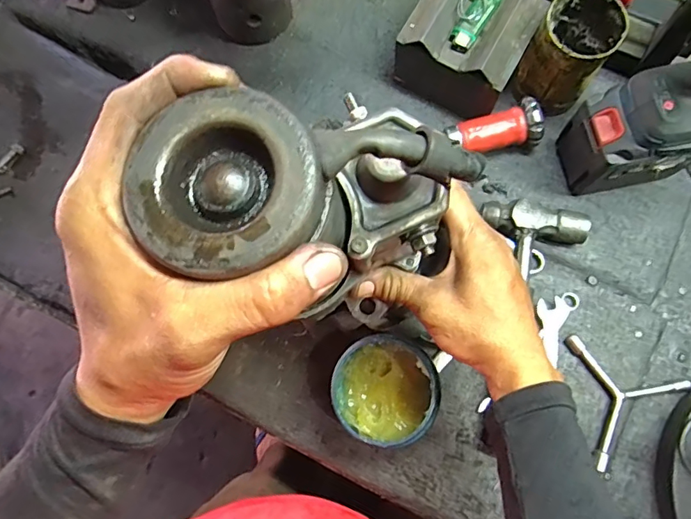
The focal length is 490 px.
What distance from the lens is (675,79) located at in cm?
40.7

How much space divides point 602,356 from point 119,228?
1.544 ft

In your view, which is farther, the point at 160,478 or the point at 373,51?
the point at 160,478

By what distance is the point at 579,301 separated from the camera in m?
0.501

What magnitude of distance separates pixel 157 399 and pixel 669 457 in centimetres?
45.7

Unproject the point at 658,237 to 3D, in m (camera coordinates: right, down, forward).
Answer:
(0.333, -0.023, 0.511)

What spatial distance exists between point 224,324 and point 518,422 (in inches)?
7.76

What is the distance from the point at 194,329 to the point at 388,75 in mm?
476

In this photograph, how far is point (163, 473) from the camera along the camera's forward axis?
1.259 m

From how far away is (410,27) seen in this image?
49.7 cm

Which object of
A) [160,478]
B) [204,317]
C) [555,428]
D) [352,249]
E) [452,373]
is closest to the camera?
[204,317]

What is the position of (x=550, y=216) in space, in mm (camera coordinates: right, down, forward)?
(208, -43, 491)

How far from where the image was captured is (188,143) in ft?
0.640

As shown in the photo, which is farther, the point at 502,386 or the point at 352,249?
the point at 502,386

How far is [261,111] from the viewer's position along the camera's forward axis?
0.190 m

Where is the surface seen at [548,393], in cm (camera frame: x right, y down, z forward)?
(12.0, 7.9, 28.6)

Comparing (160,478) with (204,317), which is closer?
(204,317)

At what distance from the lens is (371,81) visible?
57.5 centimetres

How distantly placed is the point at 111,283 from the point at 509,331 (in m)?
0.225

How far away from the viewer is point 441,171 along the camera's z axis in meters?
0.200

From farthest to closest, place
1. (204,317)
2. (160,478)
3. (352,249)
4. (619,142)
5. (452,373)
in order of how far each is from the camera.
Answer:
(160,478) → (452,373) → (619,142) → (352,249) → (204,317)

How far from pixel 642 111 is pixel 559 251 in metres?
0.160

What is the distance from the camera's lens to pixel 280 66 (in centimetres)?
58.5
